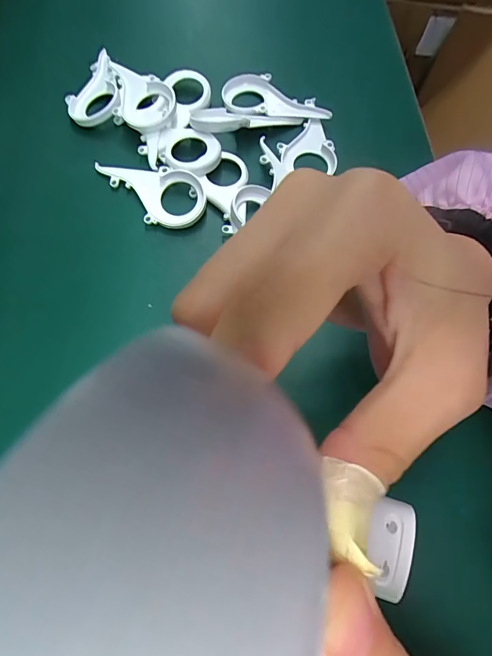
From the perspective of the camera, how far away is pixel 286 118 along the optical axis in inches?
13.29

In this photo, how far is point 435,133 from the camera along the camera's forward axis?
0.79 m

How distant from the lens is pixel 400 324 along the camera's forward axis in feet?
0.34

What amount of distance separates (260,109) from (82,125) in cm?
15.1

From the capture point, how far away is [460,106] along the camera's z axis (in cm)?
74.5

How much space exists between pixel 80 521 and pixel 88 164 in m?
0.26

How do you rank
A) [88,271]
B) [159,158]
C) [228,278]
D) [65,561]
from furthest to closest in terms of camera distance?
[159,158], [88,271], [65,561], [228,278]

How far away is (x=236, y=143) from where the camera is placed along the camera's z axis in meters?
0.33

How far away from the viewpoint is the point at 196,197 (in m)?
0.30

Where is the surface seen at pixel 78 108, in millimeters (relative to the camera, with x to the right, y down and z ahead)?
(-141, -185, 328)

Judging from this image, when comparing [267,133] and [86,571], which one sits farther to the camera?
[267,133]

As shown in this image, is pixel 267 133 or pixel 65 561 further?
pixel 267 133

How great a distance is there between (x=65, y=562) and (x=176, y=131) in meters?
0.32

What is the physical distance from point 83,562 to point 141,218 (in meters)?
0.23

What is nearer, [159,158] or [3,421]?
[3,421]

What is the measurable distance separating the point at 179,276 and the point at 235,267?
0.616 feet

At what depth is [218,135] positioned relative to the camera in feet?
1.03

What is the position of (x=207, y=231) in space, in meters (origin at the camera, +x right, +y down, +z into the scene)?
(-0.029, -0.074, 0.295)

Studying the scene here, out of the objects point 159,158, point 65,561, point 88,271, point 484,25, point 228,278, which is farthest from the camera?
point 484,25

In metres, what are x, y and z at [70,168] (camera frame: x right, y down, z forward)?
(-0.142, -0.129, 0.314)

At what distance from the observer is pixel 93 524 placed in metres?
0.24

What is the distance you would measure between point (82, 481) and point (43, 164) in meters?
0.25

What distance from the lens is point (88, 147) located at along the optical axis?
0.32 meters
